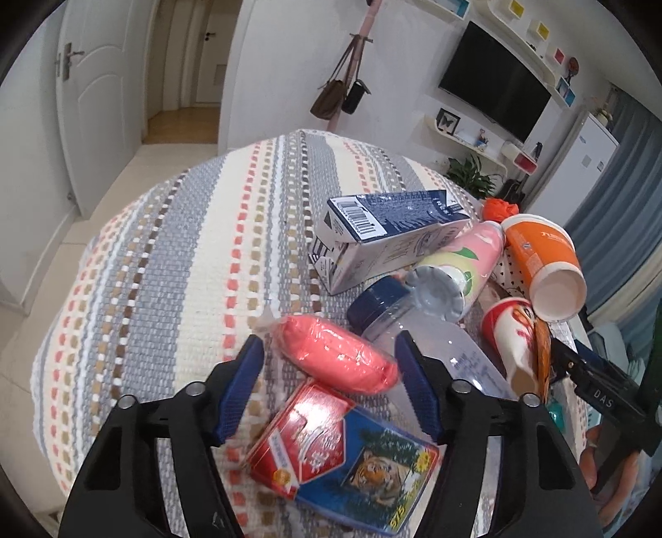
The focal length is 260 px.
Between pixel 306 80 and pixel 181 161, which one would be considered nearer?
pixel 306 80

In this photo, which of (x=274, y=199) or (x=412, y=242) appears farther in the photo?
(x=274, y=199)

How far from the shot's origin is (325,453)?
0.310 feet

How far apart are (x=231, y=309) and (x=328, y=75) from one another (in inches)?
63.94

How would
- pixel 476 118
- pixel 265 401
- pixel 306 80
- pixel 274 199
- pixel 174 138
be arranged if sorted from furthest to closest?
pixel 174 138, pixel 476 118, pixel 306 80, pixel 274 199, pixel 265 401

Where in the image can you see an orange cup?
[542,265]

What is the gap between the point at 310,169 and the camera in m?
0.244

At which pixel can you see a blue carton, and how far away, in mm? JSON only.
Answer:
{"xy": [389, 236], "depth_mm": 136}

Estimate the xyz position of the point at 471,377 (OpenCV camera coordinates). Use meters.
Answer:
(0.072, 0.052, 0.107)

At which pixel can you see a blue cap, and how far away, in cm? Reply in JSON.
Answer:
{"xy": [378, 303], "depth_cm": 12.8}

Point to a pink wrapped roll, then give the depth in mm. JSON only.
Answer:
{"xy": [337, 352], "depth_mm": 104}

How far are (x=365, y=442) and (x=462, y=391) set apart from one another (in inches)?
2.33

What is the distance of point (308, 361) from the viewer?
0.103 metres

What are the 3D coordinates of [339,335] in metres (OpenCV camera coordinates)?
(0.004, 0.027, 0.110)

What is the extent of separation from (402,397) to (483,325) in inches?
3.93

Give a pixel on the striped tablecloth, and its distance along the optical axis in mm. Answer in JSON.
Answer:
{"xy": [174, 257], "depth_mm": 140}

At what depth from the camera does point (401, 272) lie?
19.0cm

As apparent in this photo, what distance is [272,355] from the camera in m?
0.125

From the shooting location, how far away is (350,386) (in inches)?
4.12

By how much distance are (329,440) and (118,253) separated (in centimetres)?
17.1

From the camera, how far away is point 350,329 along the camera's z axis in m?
0.150

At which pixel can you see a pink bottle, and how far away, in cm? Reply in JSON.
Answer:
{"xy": [459, 265], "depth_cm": 14.8}

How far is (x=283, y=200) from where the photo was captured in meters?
0.201
